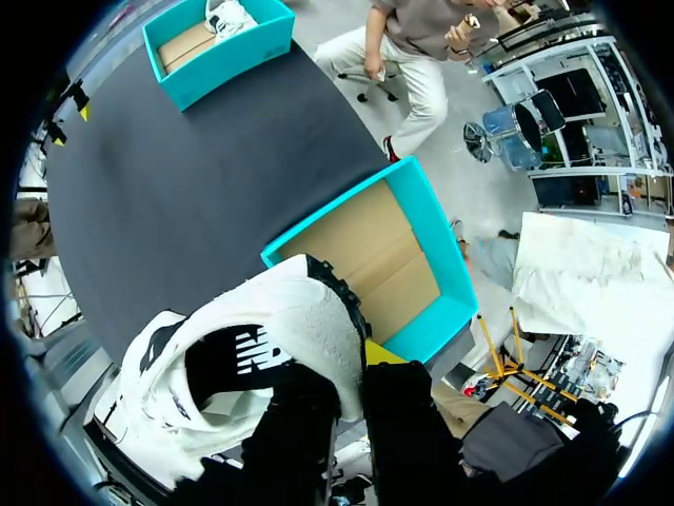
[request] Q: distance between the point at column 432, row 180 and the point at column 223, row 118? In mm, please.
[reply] 1386mm
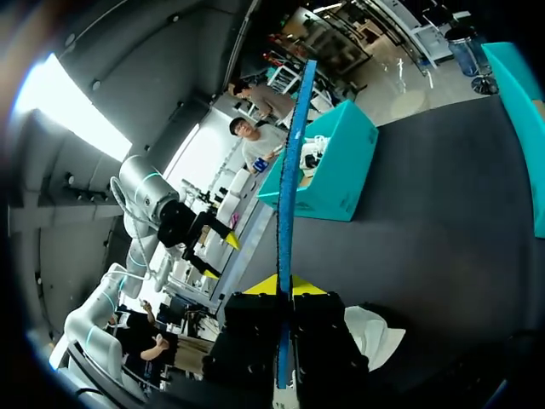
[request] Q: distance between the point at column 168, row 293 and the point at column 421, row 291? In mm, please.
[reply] 2269mm
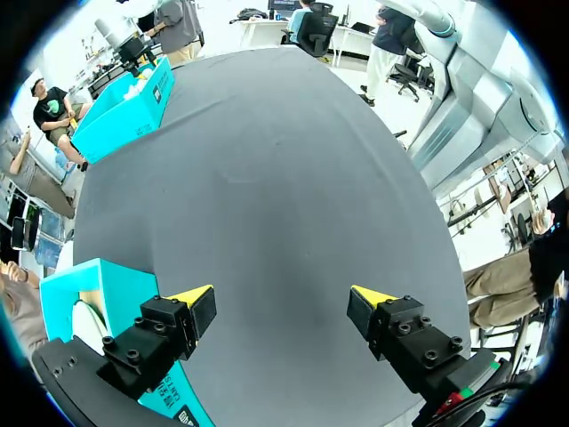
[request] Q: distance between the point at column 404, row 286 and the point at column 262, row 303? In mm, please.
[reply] 266mm
